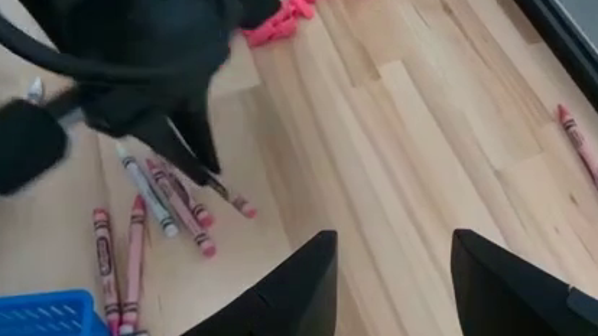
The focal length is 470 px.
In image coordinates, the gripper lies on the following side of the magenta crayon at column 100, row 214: right.
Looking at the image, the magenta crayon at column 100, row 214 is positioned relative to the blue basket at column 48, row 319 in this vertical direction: up.
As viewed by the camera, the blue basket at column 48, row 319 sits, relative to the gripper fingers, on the left.
